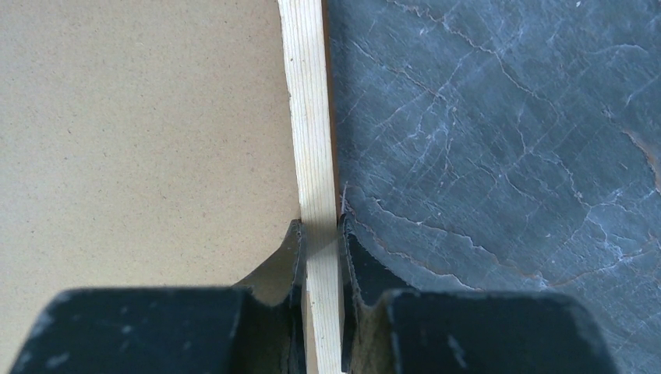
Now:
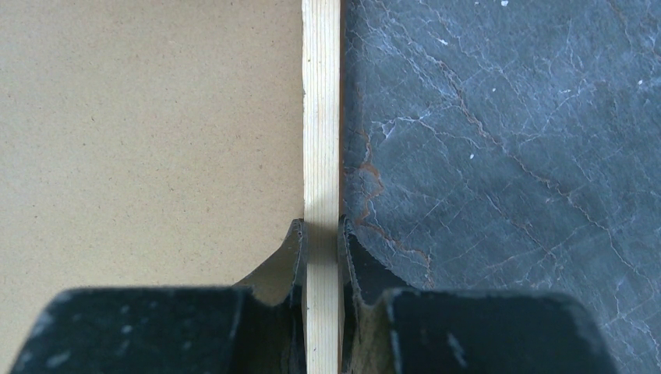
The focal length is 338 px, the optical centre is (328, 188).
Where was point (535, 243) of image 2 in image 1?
[420, 87]
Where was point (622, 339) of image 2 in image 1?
[533, 176]
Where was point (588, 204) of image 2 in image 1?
[468, 26]
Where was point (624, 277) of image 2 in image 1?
[524, 105]
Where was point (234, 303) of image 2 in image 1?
on the gripper
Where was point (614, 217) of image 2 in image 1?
[500, 36]
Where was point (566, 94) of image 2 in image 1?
out of view
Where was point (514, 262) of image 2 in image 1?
[402, 115]
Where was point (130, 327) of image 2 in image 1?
on the gripper
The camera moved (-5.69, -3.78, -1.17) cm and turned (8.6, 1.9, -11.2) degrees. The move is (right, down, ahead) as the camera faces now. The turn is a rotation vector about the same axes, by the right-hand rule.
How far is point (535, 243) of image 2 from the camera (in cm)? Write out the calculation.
In image 1: (420, 87)
Lens distortion: small
Without the rotation = (420, 87) rotated by (-8.6, -1.9, 11.2) degrees = (418, 158)
Disparity in x = 418 − 535 = -117 px
Pixels from centre = 418 − 328 = 90 px
Depth = (focal length × move right − pixels from centre × move ahead) ÷ disparity = (338 × (-5.69) − 90 × (-1.17)) ÷ (-117) = (-1923.22 − (-105.3)) ÷ (-117) = -1817.92 ÷ (-117) = 15.5 cm
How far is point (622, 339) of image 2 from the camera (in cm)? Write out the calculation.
In image 1: (533, 176)
Lens distortion: small
Without the rotation = (533, 176) rotated by (-8.6, -1.9, 11.2) degrees = (514, 265)
Disparity in x = 514 − 622 = -108 px
Pixels from centre = 514 − 328 = 186 px
Depth = (focal length × move right − pixels from centre × move ahead) ÷ disparity = (338 × (-5.69) − 186 × (-1.17)) ÷ (-108) = (-1923.22 − (-217.62)) ÷ (-108) = -1705.6 ÷ (-108) = 15.8 cm
